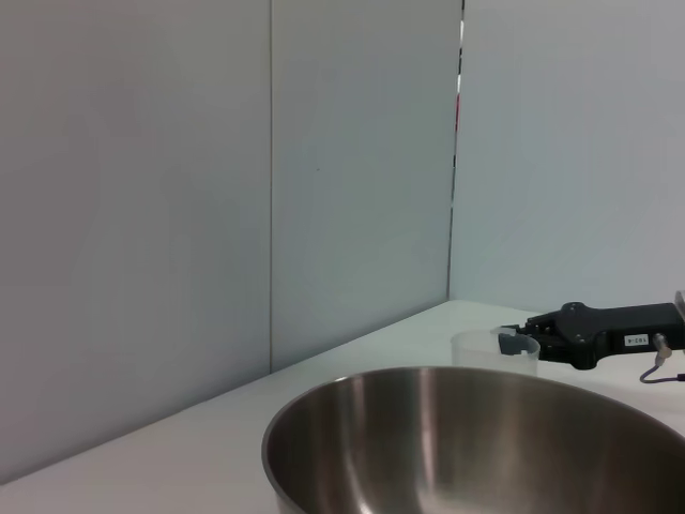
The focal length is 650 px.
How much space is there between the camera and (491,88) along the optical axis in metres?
0.92

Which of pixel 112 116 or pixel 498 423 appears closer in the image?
pixel 498 423

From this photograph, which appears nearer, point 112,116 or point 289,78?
point 112,116

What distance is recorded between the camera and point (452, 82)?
924mm

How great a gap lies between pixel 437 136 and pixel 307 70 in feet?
0.96

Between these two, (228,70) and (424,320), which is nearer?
(228,70)

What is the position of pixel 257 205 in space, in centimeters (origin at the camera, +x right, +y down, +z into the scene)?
(-7.7, -5.4, 64.5)

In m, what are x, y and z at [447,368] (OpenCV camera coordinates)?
(0.078, 0.075, 0.450)

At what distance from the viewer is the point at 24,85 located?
0.45 metres

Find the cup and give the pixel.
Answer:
[481,349]

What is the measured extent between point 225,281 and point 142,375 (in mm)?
117

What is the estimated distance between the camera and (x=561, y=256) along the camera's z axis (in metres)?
0.90

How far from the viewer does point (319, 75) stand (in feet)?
2.27

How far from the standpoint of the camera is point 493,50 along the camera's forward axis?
0.91 metres

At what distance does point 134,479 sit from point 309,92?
0.41 metres

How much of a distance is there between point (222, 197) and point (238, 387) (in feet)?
0.64

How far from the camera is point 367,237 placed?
811 mm

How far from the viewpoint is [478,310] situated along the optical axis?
0.95m

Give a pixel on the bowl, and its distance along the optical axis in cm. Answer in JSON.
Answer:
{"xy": [471, 443], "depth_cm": 43.7}
